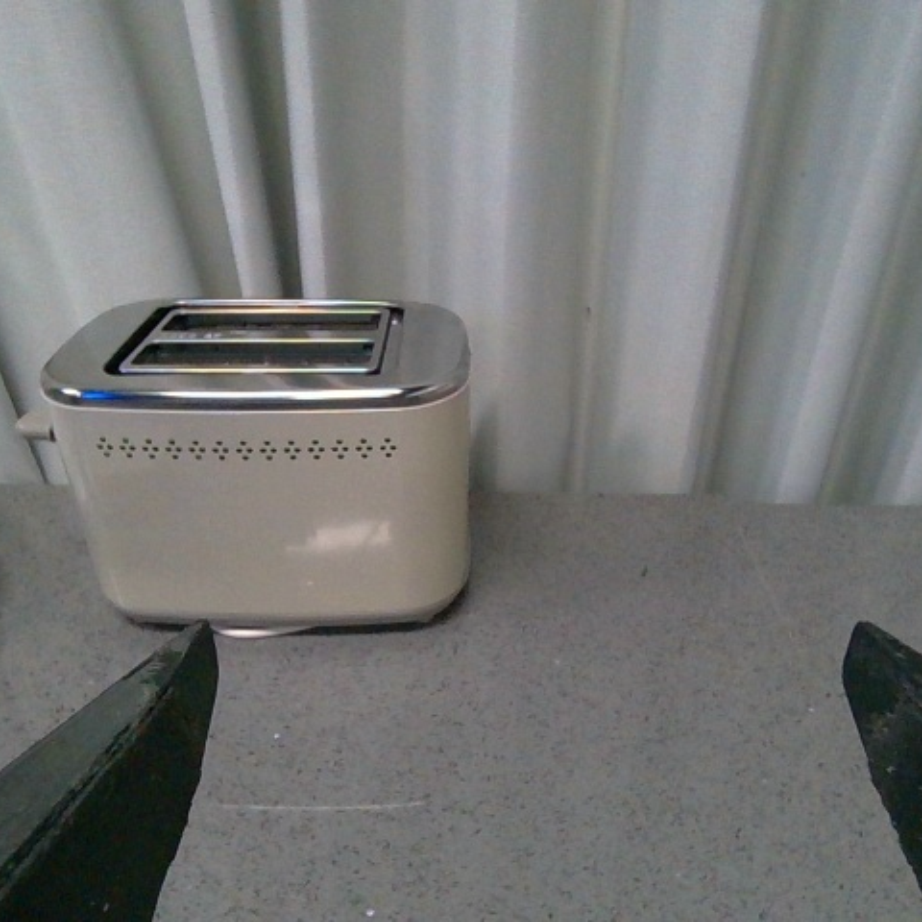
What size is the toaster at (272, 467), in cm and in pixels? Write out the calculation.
Actual span: about 23.4 cm
Endpoints: (66, 467), (467, 467)
Span in pixels = 467 - 66 = 401 px
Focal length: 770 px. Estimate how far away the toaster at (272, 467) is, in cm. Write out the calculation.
Depth = focal length * actual span / span in pixels = 770 * 23.4 / 401 = 44.9 cm
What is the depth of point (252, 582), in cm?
47.2
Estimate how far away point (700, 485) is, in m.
0.671
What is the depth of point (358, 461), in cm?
42.9
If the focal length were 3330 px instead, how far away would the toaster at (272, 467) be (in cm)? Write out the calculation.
Depth = focal length * actual span / span in pixels = 3330 * 23.4 / 401 = 194.3 cm
